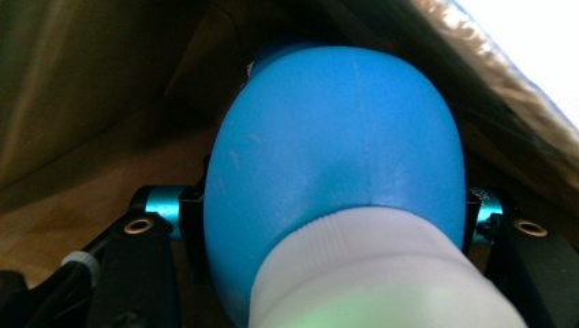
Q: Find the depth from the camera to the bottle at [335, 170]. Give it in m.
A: 0.072 meters
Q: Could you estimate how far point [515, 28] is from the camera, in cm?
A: 19.9 centimeters
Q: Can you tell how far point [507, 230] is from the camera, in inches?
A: 3.2 inches
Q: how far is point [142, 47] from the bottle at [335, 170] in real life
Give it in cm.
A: 10.5 centimeters
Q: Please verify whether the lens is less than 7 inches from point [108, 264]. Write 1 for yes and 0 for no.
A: 1
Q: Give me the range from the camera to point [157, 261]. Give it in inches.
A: 2.8 inches
